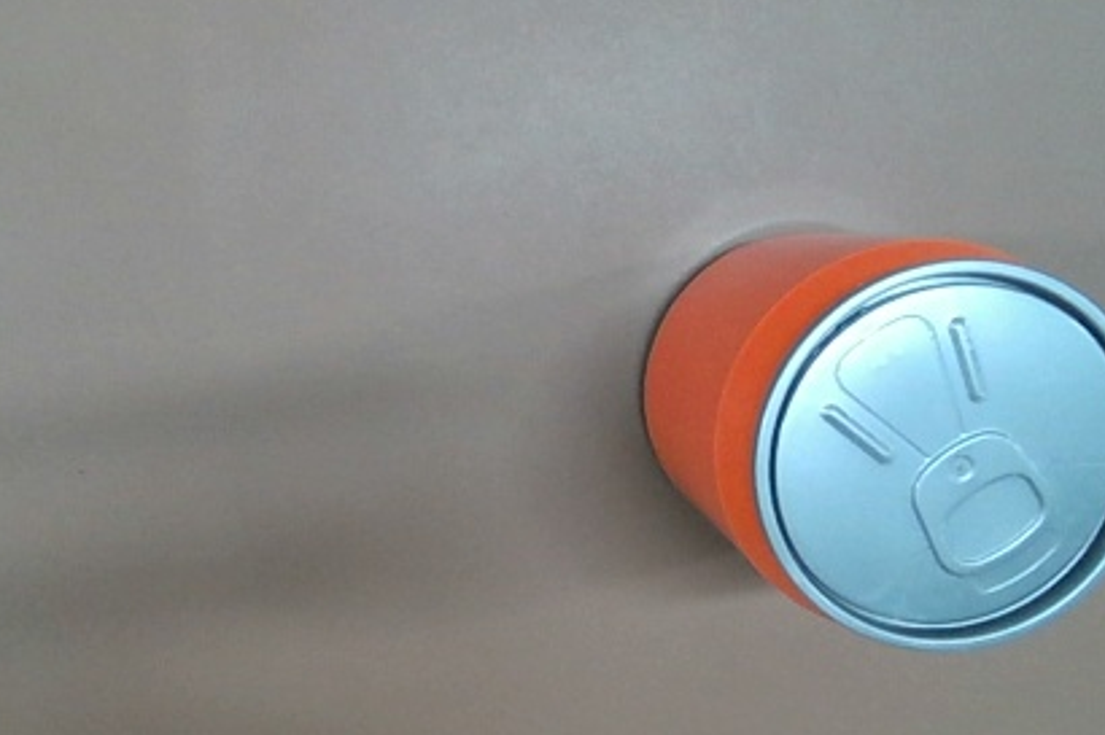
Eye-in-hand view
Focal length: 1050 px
what is distance of the grey lid at pixel 955,453 to the camera
(Unit: metres) -> 0.426 meters.
the grey lid at pixel 955,453, width
(Unit: metres) -> 0.163 meters.
